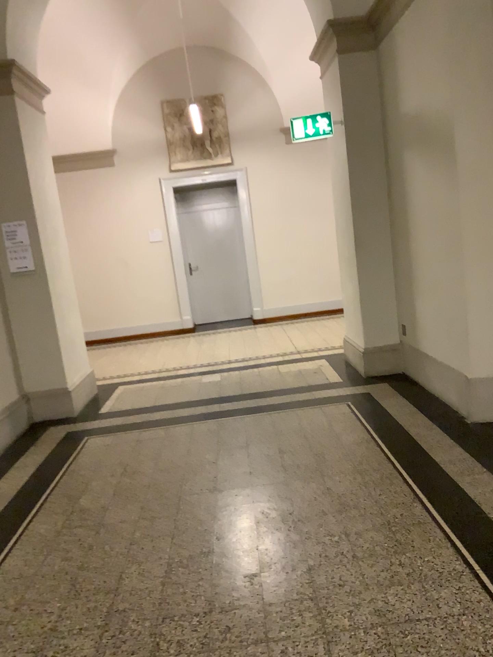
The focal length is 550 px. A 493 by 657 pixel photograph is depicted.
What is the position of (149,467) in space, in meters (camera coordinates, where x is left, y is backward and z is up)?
(0.61, -3.44, -0.92)

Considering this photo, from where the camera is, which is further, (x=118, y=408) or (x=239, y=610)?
(x=118, y=408)

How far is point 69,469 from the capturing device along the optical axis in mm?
3541

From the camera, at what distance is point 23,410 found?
15.1 feet

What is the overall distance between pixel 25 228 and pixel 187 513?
3.07m

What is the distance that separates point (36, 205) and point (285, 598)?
3.92 metres

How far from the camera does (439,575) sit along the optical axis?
207cm

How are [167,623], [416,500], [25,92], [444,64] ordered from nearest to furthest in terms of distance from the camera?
[167,623], [416,500], [444,64], [25,92]

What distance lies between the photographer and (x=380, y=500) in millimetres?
2668

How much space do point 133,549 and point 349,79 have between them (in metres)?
3.95

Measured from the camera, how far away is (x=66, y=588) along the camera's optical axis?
7.51 feet

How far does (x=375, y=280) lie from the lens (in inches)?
190

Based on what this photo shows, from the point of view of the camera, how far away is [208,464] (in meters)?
3.37

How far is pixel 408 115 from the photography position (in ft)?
12.9

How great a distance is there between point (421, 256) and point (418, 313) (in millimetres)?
469

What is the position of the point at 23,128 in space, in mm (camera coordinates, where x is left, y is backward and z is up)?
(1882, -4633, 1635)

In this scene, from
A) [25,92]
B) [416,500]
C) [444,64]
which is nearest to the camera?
[416,500]

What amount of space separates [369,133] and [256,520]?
3.42 meters

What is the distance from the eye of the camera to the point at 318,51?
4.71 meters

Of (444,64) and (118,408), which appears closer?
(444,64)

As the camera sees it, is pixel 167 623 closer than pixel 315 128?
Yes

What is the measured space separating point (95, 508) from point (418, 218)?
2931mm

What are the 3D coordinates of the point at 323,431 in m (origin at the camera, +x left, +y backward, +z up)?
(-0.52, -3.67, -0.74)
